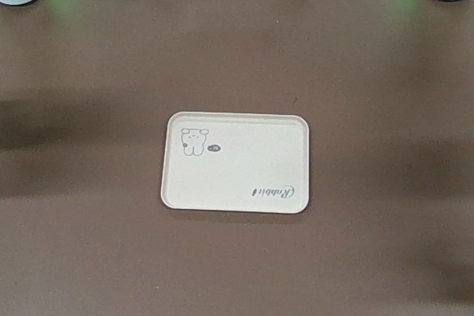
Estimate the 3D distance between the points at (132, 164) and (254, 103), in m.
0.30
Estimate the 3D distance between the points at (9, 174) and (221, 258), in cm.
48.9
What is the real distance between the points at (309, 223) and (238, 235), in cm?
14.6
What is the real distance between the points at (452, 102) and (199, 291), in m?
0.68
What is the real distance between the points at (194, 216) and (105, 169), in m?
0.22
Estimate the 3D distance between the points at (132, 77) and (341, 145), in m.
0.49
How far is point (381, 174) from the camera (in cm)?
111.2
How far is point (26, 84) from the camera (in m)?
1.21
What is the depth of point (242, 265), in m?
1.06
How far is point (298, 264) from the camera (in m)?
1.05
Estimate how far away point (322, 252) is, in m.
1.06
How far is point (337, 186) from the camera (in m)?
1.10
